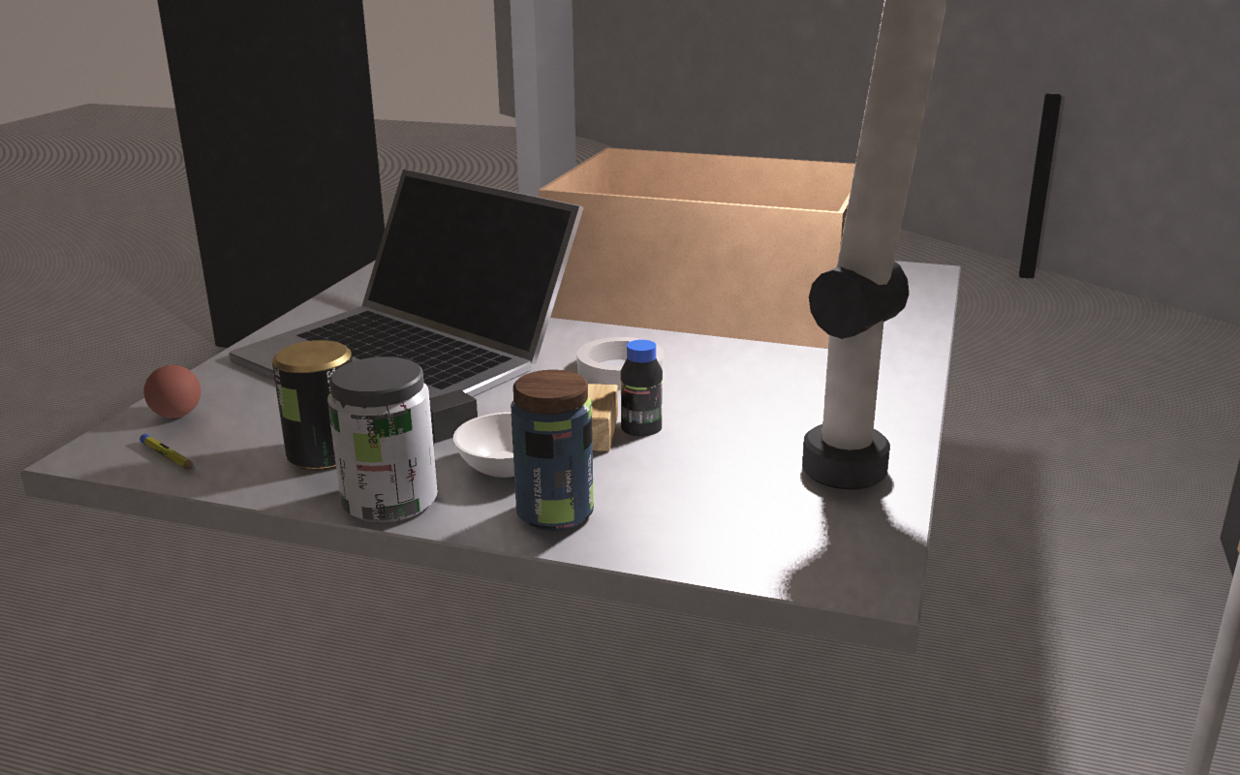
What depth does the camera see the laptop @ (451, 286) at? In feet, please. A rough figure will do.
5 ft
What's the spatial distance between the spot at pixel (940, 25) and the laptop @ (451, 286)? In feet, please. A rough figure will do.
2 ft
Checking: how far is the jar @ (552, 449) from my camera right now? In feet, please. A rough figure will do.
3 ft
Has the bottle @ (641, 389) got more than 2 ft of space between it and the camera? True or false?
true
What's the distance from my viewpoint to the spot at pixel (940, 25)? In feet, please. A rough figure will do.
3 ft
If I'm looking through this camera, how far away is the spot at pixel (455, 250)? In feet, please. A rough figure will do.
5 ft
As seen in the photo, which lies farther from the camera: the spot at pixel (861, 414) or the spot at pixel (170, 300)?
the spot at pixel (170, 300)
Depth of the spot at pixel (95, 317) from the viewer? In feet, please. A rough figure will do.
11 ft
